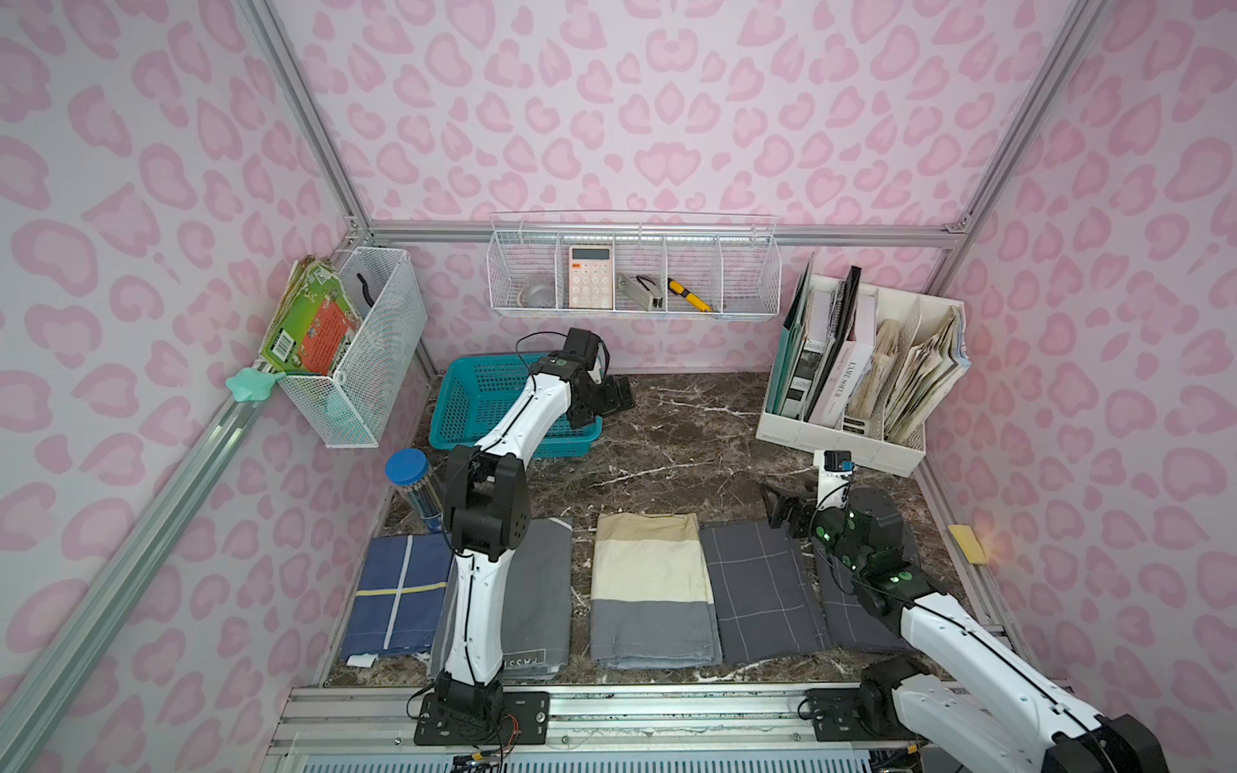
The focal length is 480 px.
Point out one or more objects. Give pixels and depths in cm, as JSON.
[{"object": "pink white calculator", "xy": [590, 288], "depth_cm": 96.8}, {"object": "stack of paper envelopes", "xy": [921, 377], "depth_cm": 93.7}, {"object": "metal tape roll", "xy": [542, 298], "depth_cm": 98.7}, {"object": "green folder", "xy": [790, 341], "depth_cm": 89.4}, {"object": "grey stapler", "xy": [645, 295], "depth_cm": 91.3}, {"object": "yellow utility knife", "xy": [698, 304], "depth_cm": 99.0}]
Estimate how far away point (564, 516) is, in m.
0.978
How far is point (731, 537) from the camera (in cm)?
92.6
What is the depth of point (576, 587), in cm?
88.5
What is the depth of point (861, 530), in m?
0.633
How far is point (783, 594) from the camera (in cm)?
86.0
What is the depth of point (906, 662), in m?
0.677
